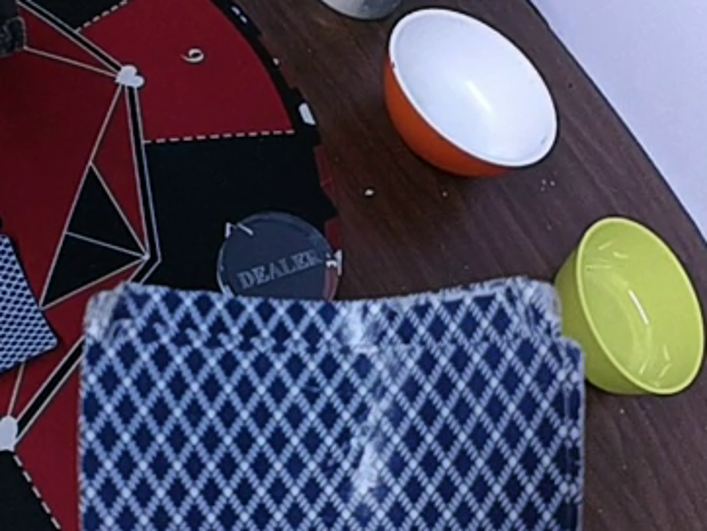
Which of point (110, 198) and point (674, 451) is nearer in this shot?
point (110, 198)

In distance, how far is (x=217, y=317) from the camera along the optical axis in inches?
2.88

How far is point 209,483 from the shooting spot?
0.219ft

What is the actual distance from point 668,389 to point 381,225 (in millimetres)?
196

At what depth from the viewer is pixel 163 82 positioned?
13.92 inches

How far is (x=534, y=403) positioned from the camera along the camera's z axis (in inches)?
2.87

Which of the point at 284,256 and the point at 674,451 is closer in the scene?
the point at 284,256

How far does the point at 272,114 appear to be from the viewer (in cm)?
37.6

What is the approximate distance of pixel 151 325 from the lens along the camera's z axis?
0.233ft

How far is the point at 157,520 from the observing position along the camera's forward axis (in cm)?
6.4

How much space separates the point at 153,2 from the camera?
0.376m

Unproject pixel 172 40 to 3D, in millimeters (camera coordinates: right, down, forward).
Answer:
(-106, -135, 369)

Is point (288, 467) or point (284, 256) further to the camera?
point (284, 256)

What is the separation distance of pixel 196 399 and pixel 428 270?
0.315m

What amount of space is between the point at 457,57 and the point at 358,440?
15.27 inches

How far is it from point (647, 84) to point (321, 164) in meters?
0.321

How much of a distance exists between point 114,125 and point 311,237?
4.74 inches

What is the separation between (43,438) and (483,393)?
23.8 cm

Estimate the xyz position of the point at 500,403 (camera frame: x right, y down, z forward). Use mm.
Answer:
(17, 16, 73)

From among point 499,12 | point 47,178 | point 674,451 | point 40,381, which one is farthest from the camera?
point 499,12

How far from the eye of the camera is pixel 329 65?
16.36 inches

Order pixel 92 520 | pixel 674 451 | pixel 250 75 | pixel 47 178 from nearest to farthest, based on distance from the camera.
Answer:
pixel 92 520
pixel 47 178
pixel 250 75
pixel 674 451

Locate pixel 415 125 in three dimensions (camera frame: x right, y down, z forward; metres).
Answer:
(0.034, -0.077, 0.361)
